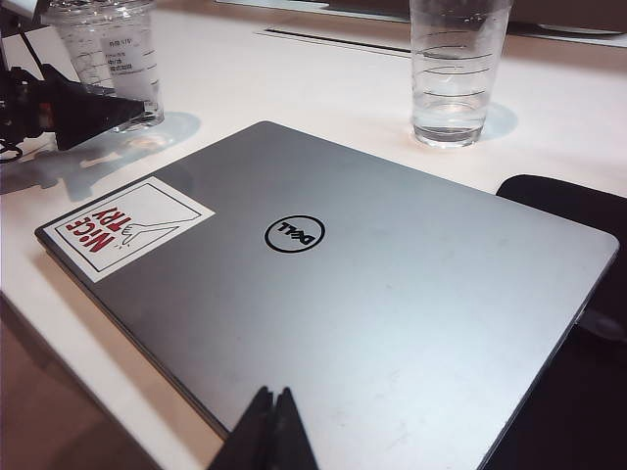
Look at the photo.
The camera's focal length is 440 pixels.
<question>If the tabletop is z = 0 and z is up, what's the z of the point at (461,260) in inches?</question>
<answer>1.0 in.</answer>
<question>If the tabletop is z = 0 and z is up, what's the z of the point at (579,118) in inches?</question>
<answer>0.0 in.</answer>
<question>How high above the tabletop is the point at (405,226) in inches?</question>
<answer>1.0 in.</answer>
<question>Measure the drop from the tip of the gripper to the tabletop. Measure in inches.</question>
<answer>4.5 in.</answer>
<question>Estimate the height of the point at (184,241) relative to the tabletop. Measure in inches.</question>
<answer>0.9 in.</answer>
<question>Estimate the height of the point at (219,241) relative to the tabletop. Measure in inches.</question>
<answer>0.9 in.</answer>
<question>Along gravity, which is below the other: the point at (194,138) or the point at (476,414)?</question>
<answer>The point at (194,138).</answer>
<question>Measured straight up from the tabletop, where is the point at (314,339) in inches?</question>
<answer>0.9 in.</answer>
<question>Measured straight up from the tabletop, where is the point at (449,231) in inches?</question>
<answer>1.0 in.</answer>
